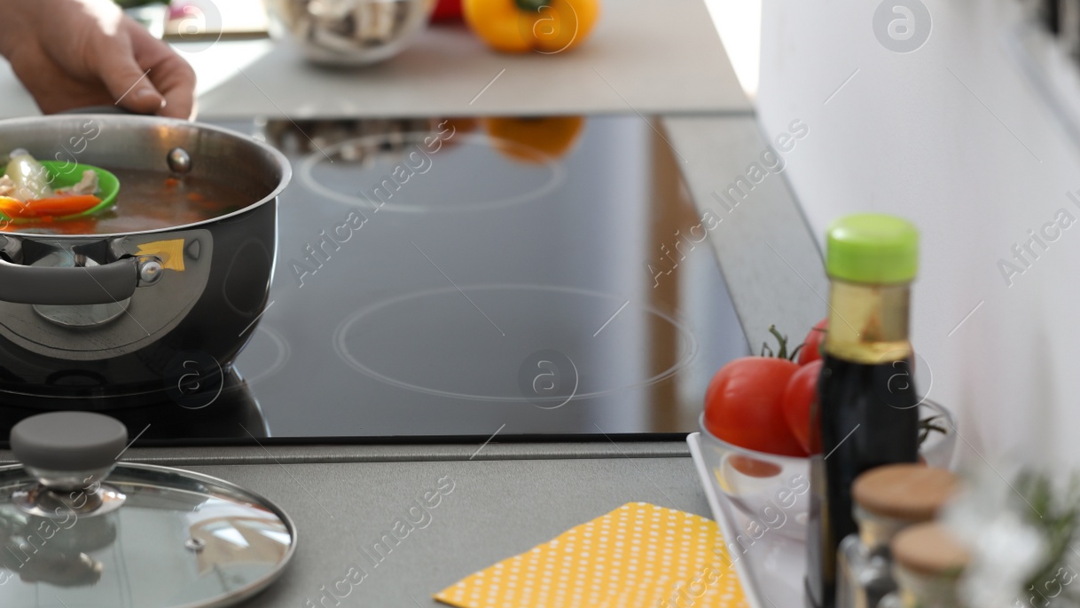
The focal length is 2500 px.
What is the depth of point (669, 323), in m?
1.499
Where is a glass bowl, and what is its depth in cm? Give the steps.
Location: (789, 476)
Edge pixels: (722, 493), (954, 438)
Span in the image = sqrt((954 - 722)^2 + (493 - 438)^2) = 238 px
Physical span ≈ 11.7 cm
Distance from the camera = focal length * physical span / span in the image = 2500 * 11.7 / 238 = 122.9 cm
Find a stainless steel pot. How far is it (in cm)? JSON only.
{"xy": [93, 277], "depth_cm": 129.5}
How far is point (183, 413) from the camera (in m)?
1.374
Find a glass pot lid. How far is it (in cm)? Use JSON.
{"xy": [69, 540], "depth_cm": 118.1}
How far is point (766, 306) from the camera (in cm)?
152.4
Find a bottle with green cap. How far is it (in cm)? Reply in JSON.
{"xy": [859, 386], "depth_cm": 109.3}
